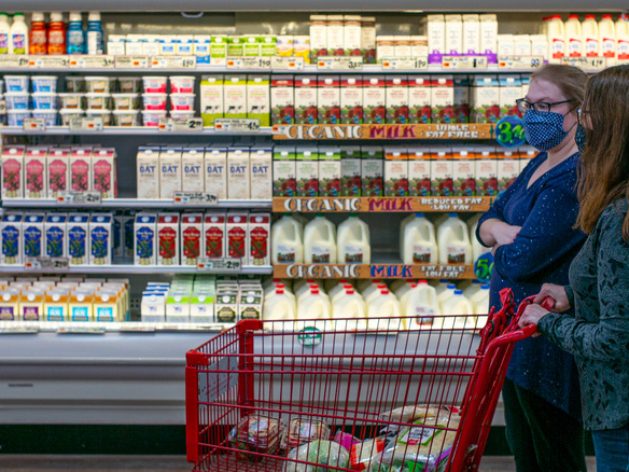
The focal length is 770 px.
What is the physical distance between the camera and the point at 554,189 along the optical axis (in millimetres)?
2013

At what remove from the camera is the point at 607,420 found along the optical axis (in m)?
1.56

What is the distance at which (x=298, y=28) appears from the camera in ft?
13.9

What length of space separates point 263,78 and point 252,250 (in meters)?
0.89

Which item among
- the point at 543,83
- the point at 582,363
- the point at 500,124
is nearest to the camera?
the point at 582,363

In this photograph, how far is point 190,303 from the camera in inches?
152

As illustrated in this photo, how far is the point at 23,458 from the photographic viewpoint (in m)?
3.76

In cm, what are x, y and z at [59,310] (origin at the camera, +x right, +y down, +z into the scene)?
(-126, 37, 387)

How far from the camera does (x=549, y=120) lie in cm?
212

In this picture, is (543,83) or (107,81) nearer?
(543,83)

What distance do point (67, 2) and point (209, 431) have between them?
2491 mm

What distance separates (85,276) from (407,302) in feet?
5.78

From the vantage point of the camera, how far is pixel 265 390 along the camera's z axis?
358cm

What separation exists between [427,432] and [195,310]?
87.4 inches

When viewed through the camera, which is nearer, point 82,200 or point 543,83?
point 543,83

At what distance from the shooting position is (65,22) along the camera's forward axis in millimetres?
4078

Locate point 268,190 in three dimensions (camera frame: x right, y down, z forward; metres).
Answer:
(-0.23, -0.23, 3.91)

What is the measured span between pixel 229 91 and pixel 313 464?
2.59 m

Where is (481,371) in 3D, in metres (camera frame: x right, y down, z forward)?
(0.34, 0.28, 1.55)

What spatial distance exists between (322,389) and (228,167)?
122 cm

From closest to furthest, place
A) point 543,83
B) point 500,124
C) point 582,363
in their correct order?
point 582,363, point 543,83, point 500,124

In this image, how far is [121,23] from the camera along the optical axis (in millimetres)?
4252
